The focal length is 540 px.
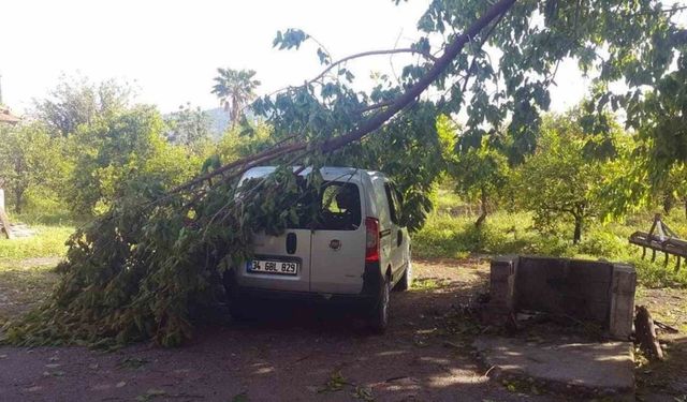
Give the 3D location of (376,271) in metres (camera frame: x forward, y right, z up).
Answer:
(5.70, 0.34, -0.74)

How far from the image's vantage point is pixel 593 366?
499cm

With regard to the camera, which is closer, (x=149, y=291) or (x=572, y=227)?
(x=149, y=291)

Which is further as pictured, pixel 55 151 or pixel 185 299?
pixel 55 151

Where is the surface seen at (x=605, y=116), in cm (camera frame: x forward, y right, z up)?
(716, 346, 112)

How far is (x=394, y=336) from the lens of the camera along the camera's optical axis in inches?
246

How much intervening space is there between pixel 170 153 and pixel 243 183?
15.7 metres

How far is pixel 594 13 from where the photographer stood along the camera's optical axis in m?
6.92

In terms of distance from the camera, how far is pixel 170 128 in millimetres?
24859

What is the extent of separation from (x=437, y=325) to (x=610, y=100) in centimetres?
347

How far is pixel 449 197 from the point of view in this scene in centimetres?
2964

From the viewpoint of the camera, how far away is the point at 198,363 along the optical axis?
5062 mm

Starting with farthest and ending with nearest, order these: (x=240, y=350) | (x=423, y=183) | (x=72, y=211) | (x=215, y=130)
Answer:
(x=215, y=130)
(x=72, y=211)
(x=423, y=183)
(x=240, y=350)

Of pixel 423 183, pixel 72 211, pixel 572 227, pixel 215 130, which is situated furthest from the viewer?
pixel 215 130

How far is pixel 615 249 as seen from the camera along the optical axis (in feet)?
47.5

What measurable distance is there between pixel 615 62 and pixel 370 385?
585 centimetres

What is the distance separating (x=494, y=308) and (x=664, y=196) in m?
16.3

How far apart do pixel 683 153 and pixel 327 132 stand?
413 cm

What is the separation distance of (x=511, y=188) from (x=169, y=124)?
1536cm

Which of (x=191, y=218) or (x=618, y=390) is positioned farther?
(x=191, y=218)

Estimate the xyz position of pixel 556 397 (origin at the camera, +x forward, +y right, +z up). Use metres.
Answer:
(4.43, 1.74, -1.60)

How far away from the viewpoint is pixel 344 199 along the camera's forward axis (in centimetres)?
598

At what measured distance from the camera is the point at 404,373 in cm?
491
